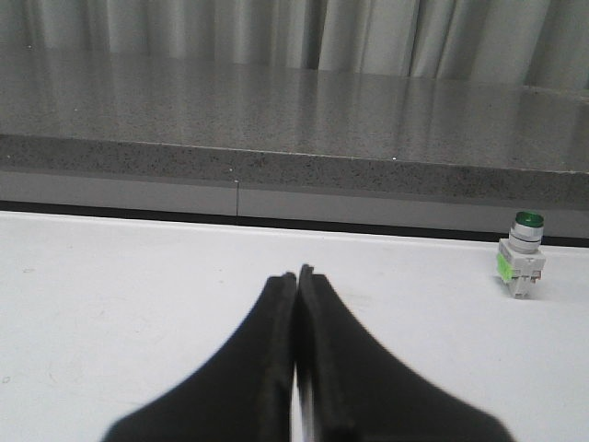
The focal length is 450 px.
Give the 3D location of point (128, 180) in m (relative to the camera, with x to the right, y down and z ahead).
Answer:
(-0.194, -0.024, 0.527)

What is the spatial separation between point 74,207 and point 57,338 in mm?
225

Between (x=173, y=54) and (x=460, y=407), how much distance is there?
109.0cm

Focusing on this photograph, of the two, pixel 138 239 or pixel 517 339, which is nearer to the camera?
pixel 517 339

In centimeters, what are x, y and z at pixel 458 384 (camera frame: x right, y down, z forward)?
(12.3, 13.9, 34.4)

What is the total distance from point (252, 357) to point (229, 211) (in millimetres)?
473

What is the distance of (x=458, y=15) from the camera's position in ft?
3.202

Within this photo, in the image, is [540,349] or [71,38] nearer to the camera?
[540,349]

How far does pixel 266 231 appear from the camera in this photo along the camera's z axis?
542 mm

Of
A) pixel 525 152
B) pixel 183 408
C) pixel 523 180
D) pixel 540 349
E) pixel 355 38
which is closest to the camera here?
pixel 183 408

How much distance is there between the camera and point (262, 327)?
9.2cm

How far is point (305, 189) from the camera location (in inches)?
20.74

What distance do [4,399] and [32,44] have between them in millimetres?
998

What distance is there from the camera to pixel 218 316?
1.298ft

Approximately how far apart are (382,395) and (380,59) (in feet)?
3.389

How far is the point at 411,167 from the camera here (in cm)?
50.6

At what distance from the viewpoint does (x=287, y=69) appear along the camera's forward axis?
101.8 centimetres

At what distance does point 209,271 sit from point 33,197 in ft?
0.817

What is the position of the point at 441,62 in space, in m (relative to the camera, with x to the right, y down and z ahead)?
(0.329, -0.311, 1.022)

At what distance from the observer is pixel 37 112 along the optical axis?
0.585 meters

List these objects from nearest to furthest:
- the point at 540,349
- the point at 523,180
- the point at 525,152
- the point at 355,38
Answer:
the point at 540,349 < the point at 523,180 < the point at 525,152 < the point at 355,38

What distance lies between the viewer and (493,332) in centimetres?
39.8

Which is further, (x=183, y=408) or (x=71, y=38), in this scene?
(x=71, y=38)
